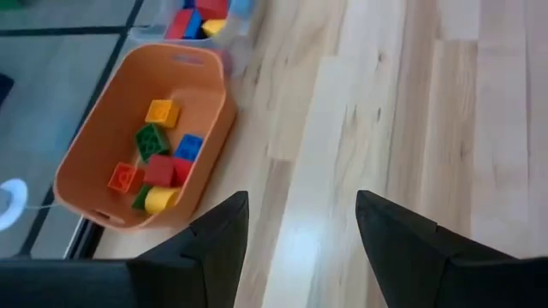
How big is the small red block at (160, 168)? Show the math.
Physical span: about 3.6 cm
Edge pixels: (157, 185), (163, 156)
Span in pixels = sqrt((163 - 157)^2 + (185 - 156)^2) = 30 px
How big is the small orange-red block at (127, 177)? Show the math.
Physical span: about 3.4 cm
Edge pixels: (121, 192), (133, 166)
Span in pixels = sqrt((133 - 121)^2 + (192 - 166)^2) = 29 px
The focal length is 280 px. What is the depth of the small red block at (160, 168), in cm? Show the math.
Distance = focal length * physical span / span in pixels = 280 * 3.6 / 30 = 33.6 cm
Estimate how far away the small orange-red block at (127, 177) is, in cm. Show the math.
Distance = focal length * physical span / span in pixels = 280 * 3.4 / 29 = 32.8 cm
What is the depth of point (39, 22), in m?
2.146
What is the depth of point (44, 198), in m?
1.469
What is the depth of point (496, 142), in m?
0.269
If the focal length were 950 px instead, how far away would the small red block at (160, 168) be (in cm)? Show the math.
Distance = focal length * physical span / span in pixels = 950 * 3.6 / 30 = 114.0 cm
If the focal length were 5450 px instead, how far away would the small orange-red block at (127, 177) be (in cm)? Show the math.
Distance = focal length * physical span / span in pixels = 5450 * 3.4 / 29 = 639.0 cm
